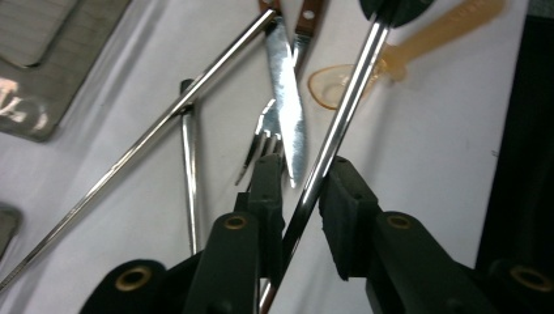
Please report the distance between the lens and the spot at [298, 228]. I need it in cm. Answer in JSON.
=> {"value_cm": 9.1}
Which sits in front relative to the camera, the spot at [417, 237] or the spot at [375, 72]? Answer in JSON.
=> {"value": "spot at [417, 237]"}
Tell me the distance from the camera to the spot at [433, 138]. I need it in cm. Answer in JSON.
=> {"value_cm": 15.8}
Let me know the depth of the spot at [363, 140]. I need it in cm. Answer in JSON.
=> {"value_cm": 16.1}
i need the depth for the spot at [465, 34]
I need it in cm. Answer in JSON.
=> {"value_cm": 17.1}
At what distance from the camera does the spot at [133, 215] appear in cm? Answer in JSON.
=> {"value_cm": 16.1}
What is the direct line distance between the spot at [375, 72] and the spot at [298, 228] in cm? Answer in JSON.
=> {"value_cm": 11.5}
